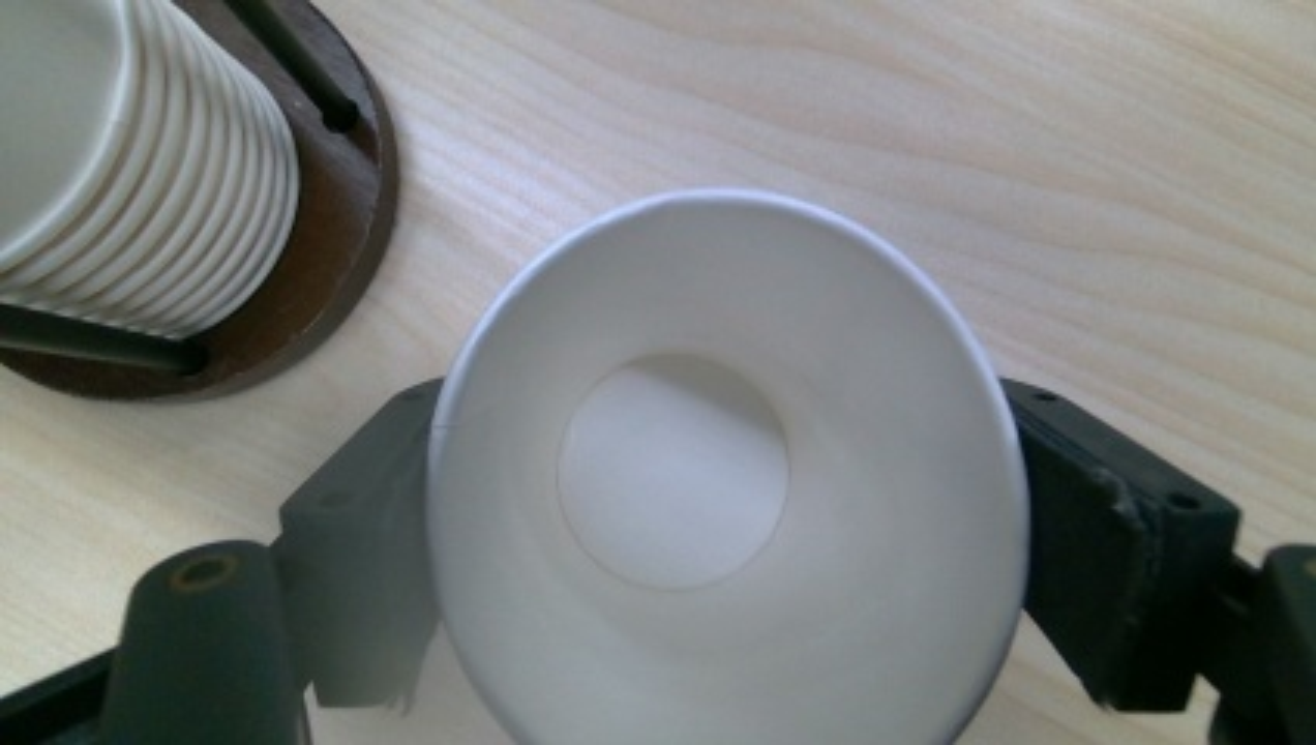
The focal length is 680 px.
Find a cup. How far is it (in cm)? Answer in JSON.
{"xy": [684, 467], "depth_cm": 14.9}
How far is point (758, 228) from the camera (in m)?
0.09
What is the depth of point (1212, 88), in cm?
16.8
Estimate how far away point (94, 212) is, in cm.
10.4
